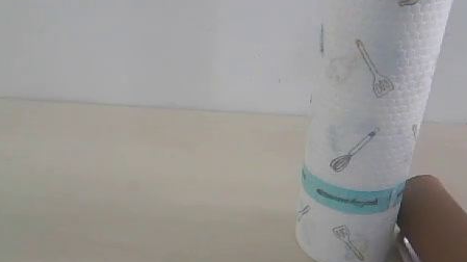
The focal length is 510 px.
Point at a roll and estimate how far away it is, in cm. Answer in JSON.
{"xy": [383, 22], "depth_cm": 31.1}
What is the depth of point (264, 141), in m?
0.619
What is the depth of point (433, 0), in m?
0.308
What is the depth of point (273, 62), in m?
0.652
